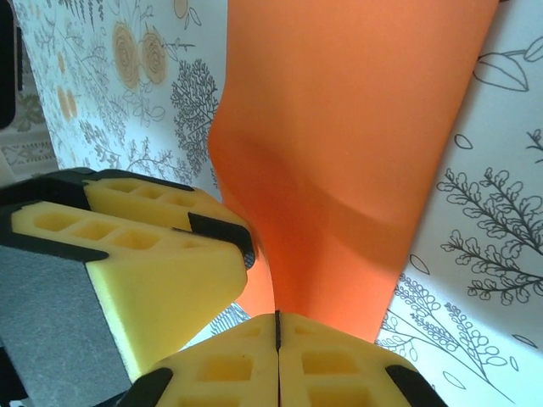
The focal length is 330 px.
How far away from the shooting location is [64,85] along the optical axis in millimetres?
343

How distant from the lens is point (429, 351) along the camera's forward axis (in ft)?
0.33

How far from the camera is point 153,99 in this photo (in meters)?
0.20

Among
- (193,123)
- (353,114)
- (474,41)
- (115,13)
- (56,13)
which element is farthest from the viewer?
(56,13)

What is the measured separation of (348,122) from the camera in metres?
0.10

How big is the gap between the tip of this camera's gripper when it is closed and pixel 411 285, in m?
0.04

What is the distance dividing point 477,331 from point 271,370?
6.2cm

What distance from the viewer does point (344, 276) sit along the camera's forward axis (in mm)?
117

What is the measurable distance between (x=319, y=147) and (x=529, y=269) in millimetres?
65

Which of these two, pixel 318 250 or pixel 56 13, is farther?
pixel 56 13

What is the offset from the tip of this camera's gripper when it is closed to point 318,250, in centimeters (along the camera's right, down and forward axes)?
(1.5, -1.8, 2.9)

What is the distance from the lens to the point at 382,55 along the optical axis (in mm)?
86

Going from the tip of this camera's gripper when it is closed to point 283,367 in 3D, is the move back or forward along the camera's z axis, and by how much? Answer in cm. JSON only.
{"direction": "back", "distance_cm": 3.1}

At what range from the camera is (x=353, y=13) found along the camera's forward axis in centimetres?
8.9

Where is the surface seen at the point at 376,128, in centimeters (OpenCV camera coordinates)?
(2.9, -2.1, 9.3)

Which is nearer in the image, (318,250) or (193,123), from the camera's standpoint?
(318,250)

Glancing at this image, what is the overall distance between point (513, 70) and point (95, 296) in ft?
0.34

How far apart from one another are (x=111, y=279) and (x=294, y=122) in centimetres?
7.5

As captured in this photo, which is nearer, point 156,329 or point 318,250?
point 156,329

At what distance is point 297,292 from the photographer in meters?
0.14

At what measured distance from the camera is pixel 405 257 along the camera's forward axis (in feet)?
0.32

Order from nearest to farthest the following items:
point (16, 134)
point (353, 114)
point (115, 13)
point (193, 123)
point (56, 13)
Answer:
point (353, 114) < point (193, 123) < point (115, 13) < point (56, 13) < point (16, 134)

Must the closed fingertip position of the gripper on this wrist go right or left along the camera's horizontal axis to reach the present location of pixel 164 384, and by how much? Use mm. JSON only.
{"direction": "left", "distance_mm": 20}

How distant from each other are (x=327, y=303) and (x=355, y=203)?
4.4 centimetres

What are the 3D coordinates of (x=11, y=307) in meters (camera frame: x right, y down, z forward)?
(-0.064, 0.026, 0.080)

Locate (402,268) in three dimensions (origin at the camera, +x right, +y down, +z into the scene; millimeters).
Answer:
(39, 20, 101)
